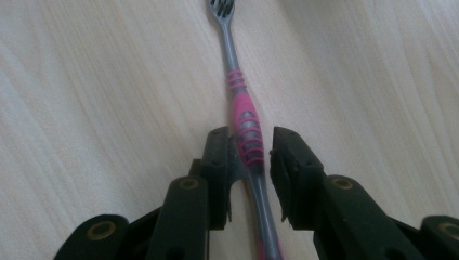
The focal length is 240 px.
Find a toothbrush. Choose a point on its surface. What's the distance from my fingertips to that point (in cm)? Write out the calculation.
Where the fingertips would meet: pixel (247, 143), depth ≈ 11.2 cm
Toothbrush: pixel (246, 121), depth ≈ 9.6 cm
Forward = object depth - fingertip depth = 9.6 - 11.2 = -1.6 cm
Right of the fingertips ≈ -0.2 cm
Down from the fingertips ≈ -1.0 cm
Distance = √(forward² + right² + down²) = √((-1.6)² + (-0.2)² + (-1.0)²) = 1.9 cm
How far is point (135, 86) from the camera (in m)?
0.118
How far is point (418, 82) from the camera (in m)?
0.135
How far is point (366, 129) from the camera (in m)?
0.132
